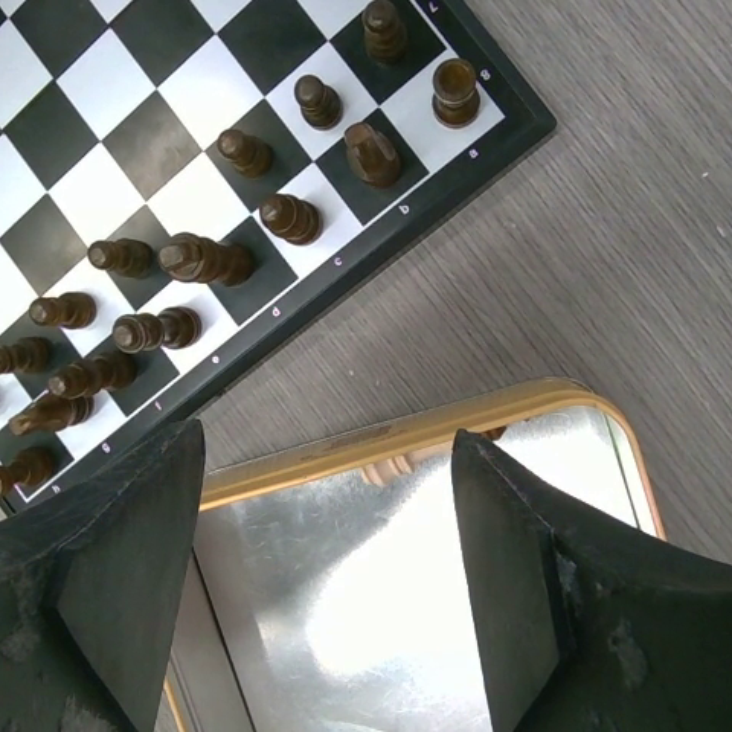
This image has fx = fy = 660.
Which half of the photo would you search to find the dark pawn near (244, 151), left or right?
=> left
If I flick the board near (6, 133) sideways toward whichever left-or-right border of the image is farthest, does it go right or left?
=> right
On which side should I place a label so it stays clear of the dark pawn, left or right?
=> right
